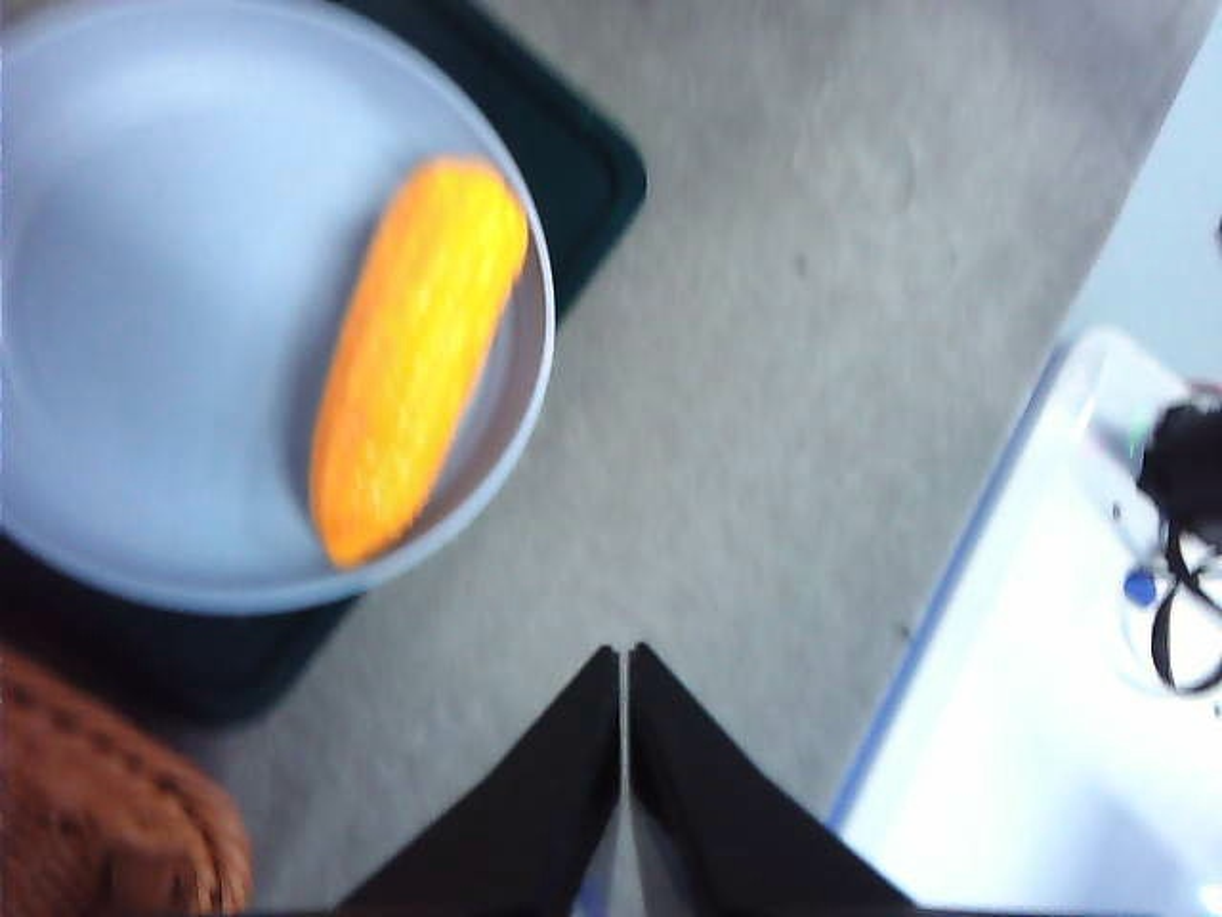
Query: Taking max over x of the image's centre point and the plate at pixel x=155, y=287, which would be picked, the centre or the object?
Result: the centre
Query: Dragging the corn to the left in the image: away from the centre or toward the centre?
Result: away from the centre
